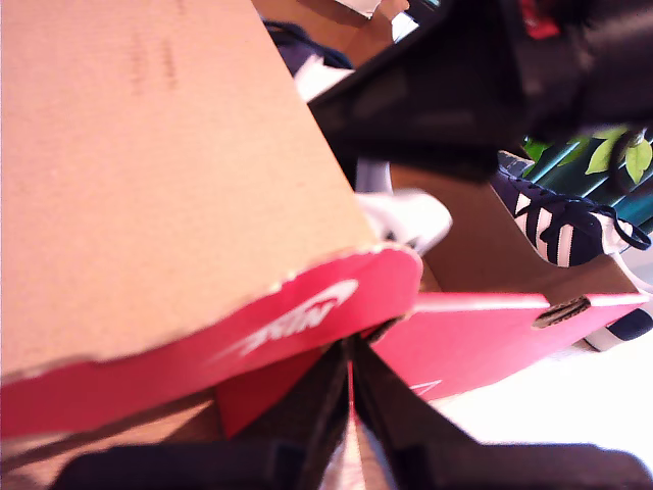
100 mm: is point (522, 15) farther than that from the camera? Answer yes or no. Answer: Yes
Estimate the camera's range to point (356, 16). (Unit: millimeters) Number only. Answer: 417
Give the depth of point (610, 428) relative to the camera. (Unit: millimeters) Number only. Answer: 409
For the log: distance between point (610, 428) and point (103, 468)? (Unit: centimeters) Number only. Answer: 46.2
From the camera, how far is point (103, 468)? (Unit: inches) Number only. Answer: 2.2
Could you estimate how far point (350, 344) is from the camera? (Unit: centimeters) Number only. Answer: 12.4
